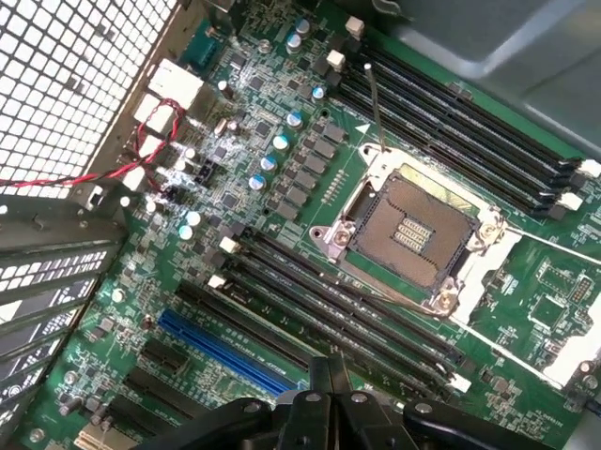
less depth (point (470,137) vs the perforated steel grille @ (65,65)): perforated steel grille @ (65,65)
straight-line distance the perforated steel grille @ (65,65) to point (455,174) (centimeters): 19.8
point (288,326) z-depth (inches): 8.3
